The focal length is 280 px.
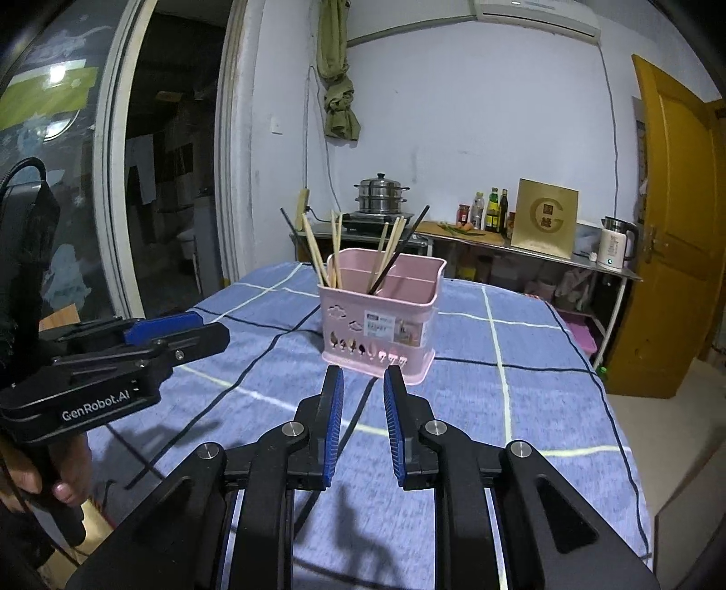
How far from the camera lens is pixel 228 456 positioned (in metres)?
0.069

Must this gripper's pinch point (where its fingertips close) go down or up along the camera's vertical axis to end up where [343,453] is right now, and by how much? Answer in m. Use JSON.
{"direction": "down", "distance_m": 0.106}

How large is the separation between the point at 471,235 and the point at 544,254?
0.353 meters

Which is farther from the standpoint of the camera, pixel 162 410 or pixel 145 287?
pixel 145 287

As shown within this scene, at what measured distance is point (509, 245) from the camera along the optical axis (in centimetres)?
112.1

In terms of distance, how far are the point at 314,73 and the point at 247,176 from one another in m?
0.837

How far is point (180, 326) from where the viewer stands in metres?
0.162

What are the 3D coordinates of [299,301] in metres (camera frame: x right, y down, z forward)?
(-0.127, -0.006, 0.561)

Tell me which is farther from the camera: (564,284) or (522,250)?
(564,284)

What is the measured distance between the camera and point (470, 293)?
601 mm

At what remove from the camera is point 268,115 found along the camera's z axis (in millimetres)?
1090

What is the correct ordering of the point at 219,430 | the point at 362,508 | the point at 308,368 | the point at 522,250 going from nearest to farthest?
the point at 362,508 → the point at 219,430 → the point at 308,368 → the point at 522,250

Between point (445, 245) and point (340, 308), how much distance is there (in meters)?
1.287

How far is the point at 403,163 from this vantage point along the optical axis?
155.9cm

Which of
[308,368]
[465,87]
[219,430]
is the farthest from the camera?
[465,87]

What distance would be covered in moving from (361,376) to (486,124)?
1.627 m

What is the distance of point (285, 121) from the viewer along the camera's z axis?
3.942ft

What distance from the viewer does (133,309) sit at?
804 mm

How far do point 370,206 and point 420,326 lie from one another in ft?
4.067

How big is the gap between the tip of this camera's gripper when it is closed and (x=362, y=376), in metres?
0.226

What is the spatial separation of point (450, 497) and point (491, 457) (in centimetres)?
2.5

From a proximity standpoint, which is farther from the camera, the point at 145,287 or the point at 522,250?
the point at 145,287

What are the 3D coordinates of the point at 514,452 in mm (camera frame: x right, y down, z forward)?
(45, 43, 64)

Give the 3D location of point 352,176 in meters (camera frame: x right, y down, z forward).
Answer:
(-0.057, -0.847, 1.715)

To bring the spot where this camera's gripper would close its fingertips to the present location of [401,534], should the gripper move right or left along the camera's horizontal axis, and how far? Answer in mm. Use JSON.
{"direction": "right", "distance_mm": 30}

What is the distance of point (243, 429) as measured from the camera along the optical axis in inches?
10.22

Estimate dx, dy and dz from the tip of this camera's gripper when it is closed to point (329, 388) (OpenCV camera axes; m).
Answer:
(-0.013, -0.005, -0.026)
